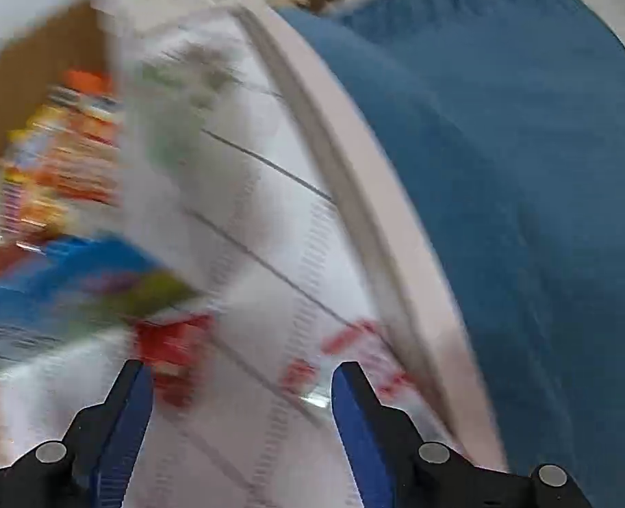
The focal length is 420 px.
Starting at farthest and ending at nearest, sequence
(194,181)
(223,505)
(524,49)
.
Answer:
(524,49) → (194,181) → (223,505)

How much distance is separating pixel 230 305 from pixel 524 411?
9.02 inches

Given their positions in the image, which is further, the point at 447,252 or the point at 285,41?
the point at 285,41

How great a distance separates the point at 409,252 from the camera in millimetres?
280

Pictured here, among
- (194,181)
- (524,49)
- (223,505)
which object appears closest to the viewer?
(223,505)

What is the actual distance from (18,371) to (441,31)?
1.03 meters

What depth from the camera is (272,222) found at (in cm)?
30.6

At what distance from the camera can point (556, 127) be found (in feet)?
2.15

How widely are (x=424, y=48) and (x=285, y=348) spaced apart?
833 millimetres

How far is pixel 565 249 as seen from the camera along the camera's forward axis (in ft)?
1.83

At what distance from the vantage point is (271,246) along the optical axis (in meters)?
0.30

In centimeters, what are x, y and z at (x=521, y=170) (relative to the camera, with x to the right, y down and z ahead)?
(35.5, -13.7, 63.9)

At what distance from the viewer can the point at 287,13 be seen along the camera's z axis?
0.47 meters

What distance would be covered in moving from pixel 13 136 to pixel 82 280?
321mm

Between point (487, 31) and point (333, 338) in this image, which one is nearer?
point (333, 338)

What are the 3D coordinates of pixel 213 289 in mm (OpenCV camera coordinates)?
(-71, 26, 298)

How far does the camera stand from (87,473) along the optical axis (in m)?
0.07

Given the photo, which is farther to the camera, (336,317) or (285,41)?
(285,41)

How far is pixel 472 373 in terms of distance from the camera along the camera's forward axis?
0.843 ft

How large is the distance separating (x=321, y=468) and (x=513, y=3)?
1086 mm

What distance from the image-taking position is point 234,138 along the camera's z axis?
0.34 m

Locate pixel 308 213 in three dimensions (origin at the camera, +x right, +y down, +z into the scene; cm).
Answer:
(-0.3, -2.9, 30.2)

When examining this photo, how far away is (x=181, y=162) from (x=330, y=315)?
0.18m
